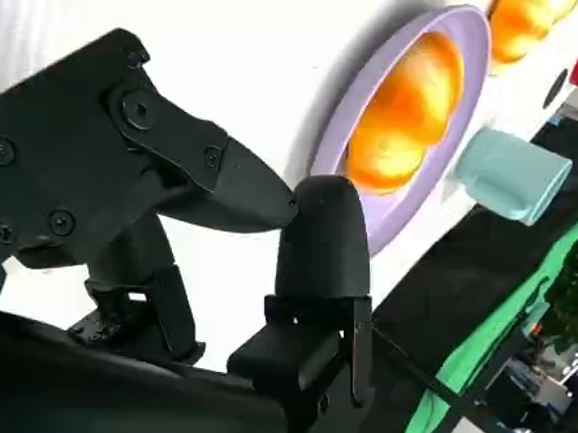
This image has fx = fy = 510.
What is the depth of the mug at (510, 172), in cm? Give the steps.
True size ~ 7.9 cm
Edge pixels: (491, 211), (526, 141)
Size in the image = sqrt((526 - 491)**2 + (211 - 141)**2) = 78 px
Distance from the camera = focal length * true size / size in the image = 510 * 7.9 / 78 = 51.7 cm
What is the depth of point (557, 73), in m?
0.644
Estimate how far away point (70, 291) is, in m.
0.223
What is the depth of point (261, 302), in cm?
37.0
